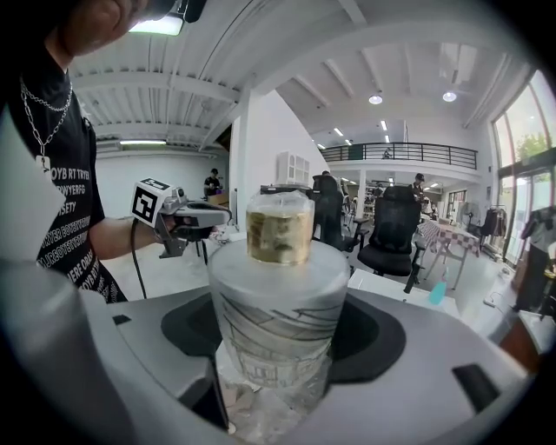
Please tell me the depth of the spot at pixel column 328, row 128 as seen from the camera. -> Around 6.338 m.
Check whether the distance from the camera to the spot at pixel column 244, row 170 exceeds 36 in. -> Yep.
